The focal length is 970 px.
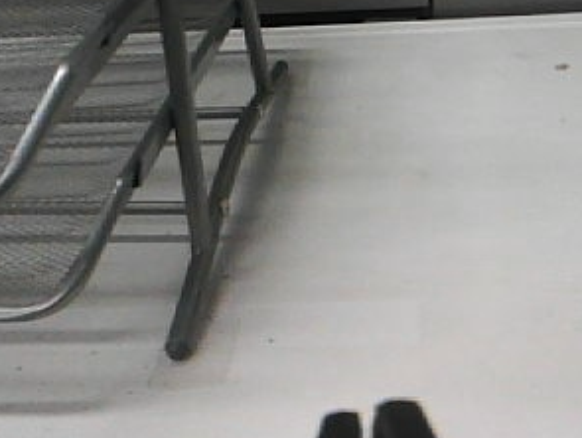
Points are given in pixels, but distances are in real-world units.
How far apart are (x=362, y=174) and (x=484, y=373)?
16.8 centimetres

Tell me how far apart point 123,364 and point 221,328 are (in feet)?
0.14

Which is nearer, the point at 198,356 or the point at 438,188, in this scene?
the point at 198,356

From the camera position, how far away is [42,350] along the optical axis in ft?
1.35

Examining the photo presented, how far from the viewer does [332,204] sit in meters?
0.49

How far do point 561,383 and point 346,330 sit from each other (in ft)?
0.30

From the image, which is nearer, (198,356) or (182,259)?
(198,356)

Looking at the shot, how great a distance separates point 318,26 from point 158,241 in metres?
0.28

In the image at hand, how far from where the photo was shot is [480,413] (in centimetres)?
35.0

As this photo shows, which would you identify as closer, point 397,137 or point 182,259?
point 182,259

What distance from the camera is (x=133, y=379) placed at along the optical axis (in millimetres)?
390

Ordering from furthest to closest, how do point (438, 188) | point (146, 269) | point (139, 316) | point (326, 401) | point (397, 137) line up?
point (397, 137) → point (438, 188) → point (146, 269) → point (139, 316) → point (326, 401)

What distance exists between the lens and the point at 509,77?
1.924ft

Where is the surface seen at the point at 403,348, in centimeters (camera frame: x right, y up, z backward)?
(4.5, -5.2, -38.6)

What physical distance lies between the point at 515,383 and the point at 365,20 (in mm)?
394

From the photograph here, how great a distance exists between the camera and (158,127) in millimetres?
410

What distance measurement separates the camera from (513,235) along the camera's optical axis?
0.44 metres

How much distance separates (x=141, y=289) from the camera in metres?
0.44

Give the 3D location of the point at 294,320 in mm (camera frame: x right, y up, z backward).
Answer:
(2, -43, -409)

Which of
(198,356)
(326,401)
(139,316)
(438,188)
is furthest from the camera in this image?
(438,188)

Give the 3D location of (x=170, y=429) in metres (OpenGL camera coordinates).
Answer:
(-0.044, -0.077, -0.364)

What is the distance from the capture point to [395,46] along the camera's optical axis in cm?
64.6

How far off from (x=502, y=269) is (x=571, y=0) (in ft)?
1.02
